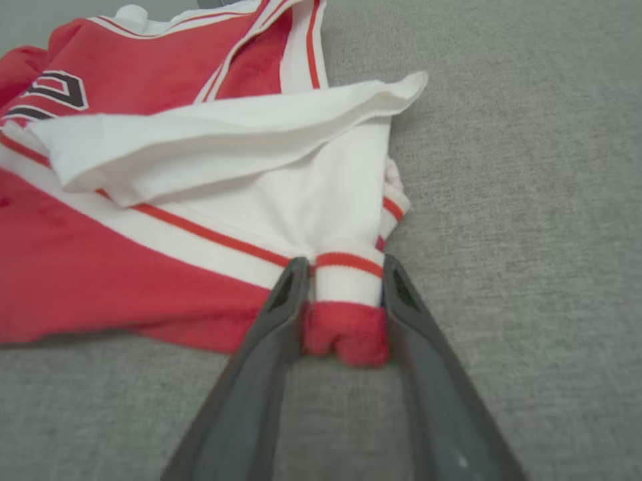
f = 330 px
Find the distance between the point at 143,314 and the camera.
3.8in
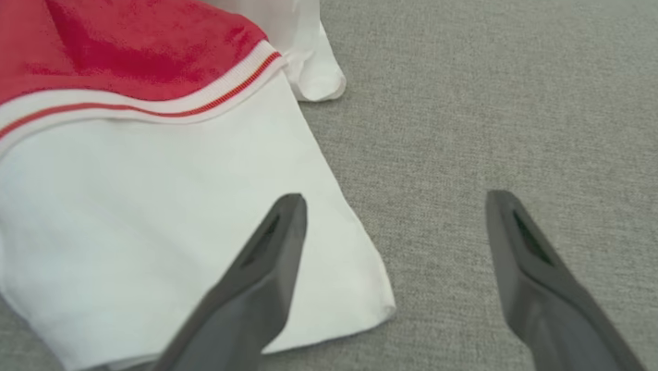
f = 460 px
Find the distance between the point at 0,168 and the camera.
5.8in
